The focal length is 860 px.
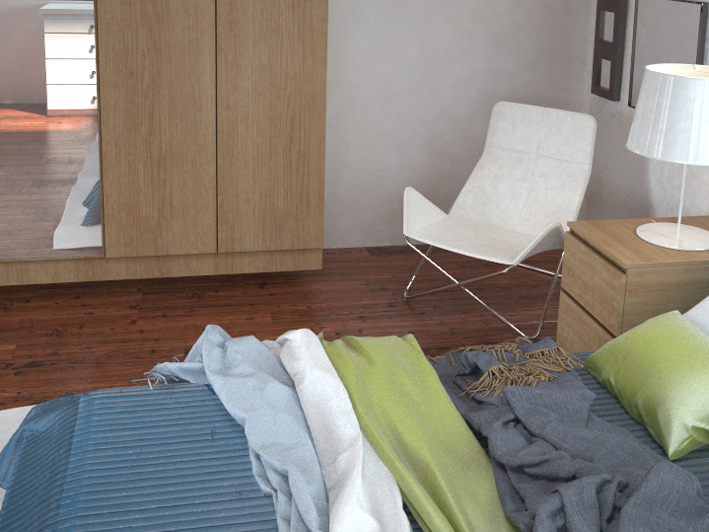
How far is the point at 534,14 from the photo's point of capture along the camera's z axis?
407cm

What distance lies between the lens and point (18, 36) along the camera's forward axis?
3120mm

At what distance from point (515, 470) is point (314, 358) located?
24.9 inches

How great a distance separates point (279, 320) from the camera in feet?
11.6

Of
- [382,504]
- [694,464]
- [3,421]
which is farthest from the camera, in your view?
[3,421]

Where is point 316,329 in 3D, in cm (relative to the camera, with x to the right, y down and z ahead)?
(-15, 24, 346)

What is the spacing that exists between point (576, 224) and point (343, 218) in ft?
4.71

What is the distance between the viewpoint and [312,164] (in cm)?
351

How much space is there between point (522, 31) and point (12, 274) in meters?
2.54

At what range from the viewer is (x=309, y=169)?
351cm

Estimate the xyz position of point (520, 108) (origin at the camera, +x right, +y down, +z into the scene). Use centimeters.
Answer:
(74, -70, 378)

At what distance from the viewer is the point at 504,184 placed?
3.82 meters

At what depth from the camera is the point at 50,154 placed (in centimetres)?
330

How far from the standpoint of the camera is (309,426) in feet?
7.19

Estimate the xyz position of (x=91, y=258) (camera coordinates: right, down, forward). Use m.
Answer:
(-1.05, -0.04, 3.51)

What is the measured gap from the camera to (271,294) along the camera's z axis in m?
3.76

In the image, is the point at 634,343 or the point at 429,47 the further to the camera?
the point at 429,47

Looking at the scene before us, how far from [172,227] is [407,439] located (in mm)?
1751

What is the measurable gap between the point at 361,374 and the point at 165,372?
57 cm

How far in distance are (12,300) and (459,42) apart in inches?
90.5

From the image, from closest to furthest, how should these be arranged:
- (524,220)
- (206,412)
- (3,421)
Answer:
(206,412), (3,421), (524,220)

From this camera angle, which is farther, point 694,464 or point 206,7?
point 206,7

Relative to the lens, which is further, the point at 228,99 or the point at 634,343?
the point at 228,99
